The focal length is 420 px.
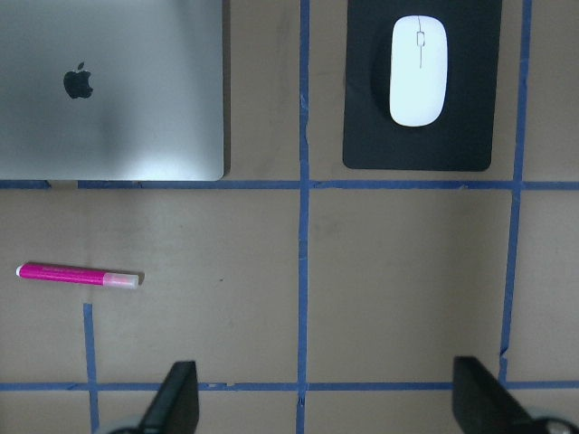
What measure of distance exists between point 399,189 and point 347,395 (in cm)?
25.2

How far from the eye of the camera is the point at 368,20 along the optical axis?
44.8cm

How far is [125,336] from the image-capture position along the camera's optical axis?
0.490 metres

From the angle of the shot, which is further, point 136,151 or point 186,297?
point 186,297

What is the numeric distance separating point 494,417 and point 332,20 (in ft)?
1.396

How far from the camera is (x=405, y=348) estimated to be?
1.627 feet

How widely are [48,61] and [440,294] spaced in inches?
19.64

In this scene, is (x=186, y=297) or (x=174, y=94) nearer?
(x=174, y=94)

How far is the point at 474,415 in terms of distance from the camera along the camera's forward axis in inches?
5.05

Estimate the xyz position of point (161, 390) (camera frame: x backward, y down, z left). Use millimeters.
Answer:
(-124, 51, 38)

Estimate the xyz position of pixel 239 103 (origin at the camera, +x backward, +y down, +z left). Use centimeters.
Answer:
(-45.7, -12.3, 5.7)

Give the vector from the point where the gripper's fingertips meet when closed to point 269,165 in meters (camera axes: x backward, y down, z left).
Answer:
(-0.306, -0.115, 0.036)

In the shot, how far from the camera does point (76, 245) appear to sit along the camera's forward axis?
0.475 m

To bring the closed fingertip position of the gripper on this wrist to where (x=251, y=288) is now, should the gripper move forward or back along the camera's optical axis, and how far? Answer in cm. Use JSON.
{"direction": "forward", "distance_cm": 32.4}

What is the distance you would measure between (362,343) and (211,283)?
7.47 inches

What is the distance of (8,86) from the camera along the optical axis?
443 mm

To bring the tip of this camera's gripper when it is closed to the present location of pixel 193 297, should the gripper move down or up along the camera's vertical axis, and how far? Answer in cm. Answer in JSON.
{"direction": "down", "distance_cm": 3.5}

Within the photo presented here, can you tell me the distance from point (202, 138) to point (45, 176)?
0.176m

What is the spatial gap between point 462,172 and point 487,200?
4.3 cm

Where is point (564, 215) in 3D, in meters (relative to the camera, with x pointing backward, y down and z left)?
(-0.478, -0.002, -0.311)

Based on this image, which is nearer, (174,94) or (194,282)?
(174,94)

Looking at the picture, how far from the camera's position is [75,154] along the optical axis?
453mm

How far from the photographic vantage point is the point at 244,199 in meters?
0.471

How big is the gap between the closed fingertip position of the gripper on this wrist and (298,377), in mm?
364

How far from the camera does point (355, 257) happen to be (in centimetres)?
48.1
